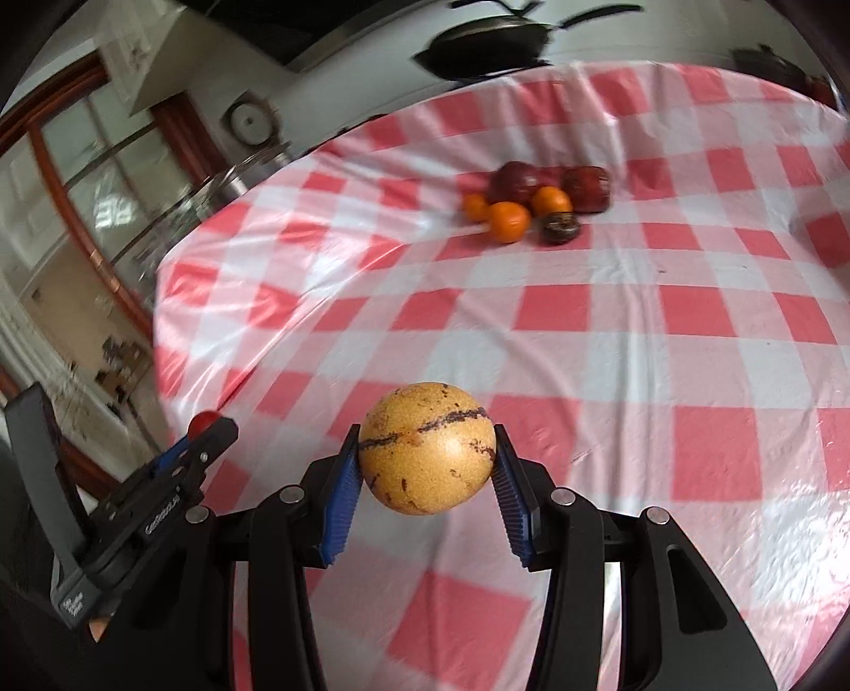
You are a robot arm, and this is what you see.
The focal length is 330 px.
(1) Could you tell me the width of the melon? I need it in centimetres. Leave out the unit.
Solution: 4.5
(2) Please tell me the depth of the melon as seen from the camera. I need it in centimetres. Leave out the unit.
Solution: 9.4
